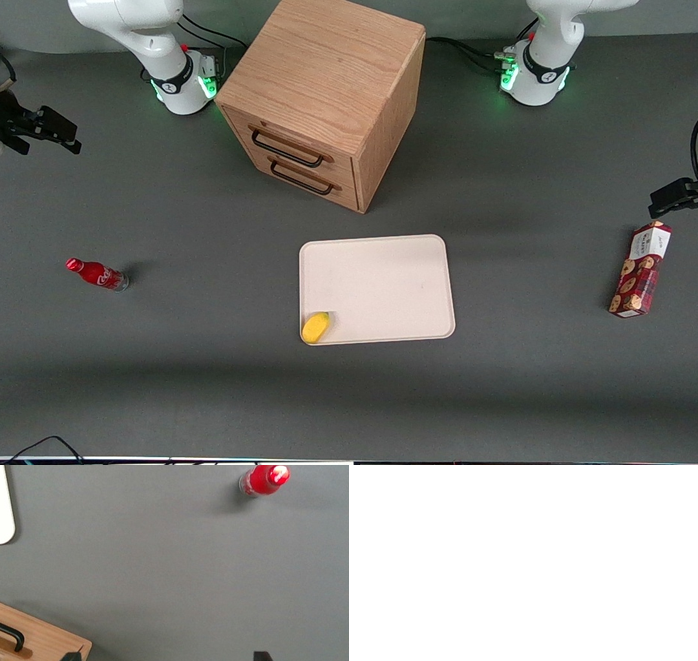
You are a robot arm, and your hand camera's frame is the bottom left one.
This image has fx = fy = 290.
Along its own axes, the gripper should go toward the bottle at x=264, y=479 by 13 centimeters right and 13 centimeters up.
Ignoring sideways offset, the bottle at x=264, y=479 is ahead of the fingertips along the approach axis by 29 centimeters.
